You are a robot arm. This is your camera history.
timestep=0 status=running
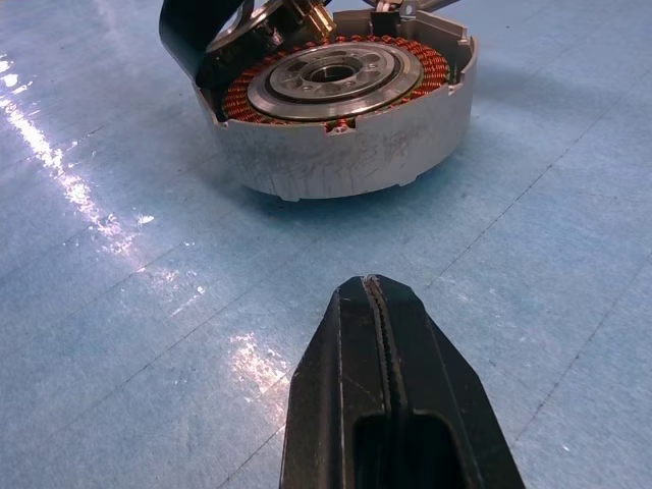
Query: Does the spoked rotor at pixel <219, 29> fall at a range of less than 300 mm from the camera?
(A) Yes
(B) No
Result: A
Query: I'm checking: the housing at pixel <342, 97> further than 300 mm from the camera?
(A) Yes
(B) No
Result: B
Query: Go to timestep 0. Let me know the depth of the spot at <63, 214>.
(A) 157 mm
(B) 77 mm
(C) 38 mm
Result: A
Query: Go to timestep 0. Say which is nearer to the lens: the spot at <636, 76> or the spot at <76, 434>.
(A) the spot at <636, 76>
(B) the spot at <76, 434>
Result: B
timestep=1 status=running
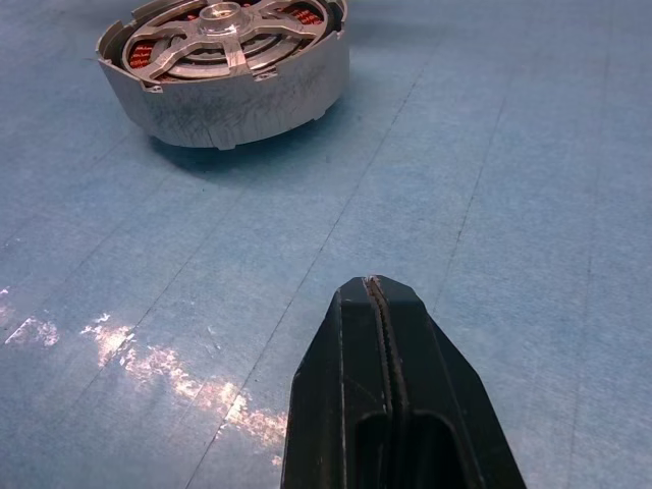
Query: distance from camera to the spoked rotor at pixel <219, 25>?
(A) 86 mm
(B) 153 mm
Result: B
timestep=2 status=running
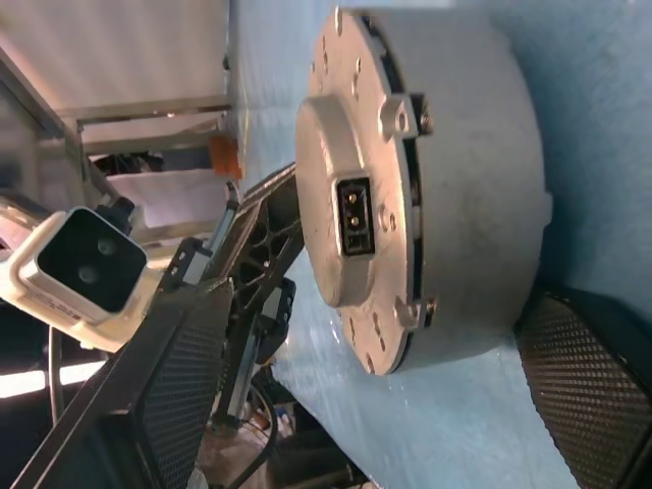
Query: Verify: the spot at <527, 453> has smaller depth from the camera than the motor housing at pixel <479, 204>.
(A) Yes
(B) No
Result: B
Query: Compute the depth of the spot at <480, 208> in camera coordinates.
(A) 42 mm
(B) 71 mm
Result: B
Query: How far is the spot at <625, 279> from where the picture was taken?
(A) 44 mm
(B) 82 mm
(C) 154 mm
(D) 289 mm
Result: B
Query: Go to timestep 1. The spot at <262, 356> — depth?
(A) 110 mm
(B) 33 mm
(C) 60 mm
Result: A
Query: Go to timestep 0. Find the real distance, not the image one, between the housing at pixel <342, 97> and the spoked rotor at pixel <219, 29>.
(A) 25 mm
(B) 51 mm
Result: B
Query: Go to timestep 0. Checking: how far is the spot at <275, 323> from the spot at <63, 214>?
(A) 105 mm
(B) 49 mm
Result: A
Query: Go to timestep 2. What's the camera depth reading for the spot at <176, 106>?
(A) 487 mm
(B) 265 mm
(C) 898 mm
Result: C
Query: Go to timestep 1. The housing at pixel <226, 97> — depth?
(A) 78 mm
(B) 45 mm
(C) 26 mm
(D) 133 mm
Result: D
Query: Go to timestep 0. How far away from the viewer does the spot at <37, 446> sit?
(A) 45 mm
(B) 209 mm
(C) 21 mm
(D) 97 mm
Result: D
